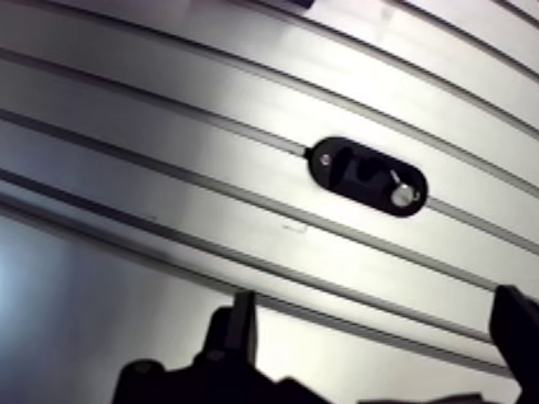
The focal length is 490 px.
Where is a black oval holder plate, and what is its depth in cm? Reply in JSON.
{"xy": [351, 168], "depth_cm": 36.7}
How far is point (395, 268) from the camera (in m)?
0.423
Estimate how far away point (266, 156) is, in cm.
38.9
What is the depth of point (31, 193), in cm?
37.5
